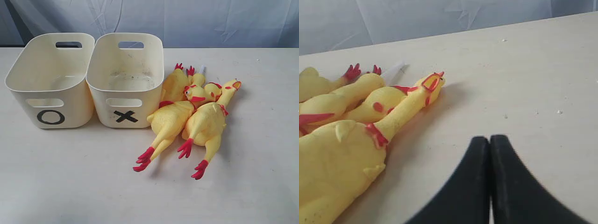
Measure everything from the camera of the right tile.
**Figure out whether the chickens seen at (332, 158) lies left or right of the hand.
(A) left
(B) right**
A

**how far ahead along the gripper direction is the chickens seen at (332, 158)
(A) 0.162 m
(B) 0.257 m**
A

